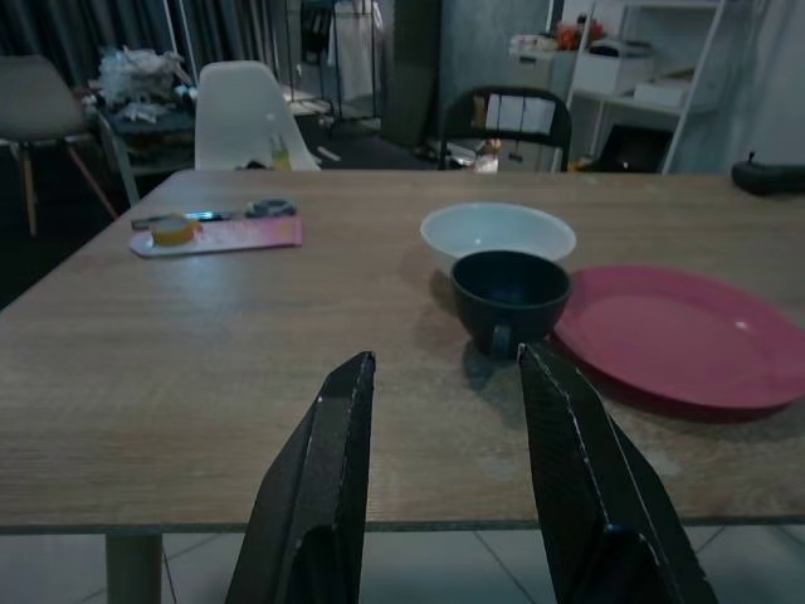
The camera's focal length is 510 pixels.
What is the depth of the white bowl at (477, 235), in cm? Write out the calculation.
Actual size ≈ 13.8 cm
Endpoints: (428, 243), (566, 223)
Size in pixels = sqrt((566 - 428)^2 + (243 - 223)^2) = 139 px
Distance from the camera = focal length * actual size / size in pixels = 510 * 13.8 / 139 = 50.6 cm
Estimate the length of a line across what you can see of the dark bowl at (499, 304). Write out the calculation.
Actual size ≈ 7.6 cm
Endpoints: (456, 308), (566, 300)
Size in pixels = sqrt((566 - 456)^2 + (308 - 300)^2) = 110 px
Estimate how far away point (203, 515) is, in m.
0.27
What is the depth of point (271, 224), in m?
0.61
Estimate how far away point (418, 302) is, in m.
0.46
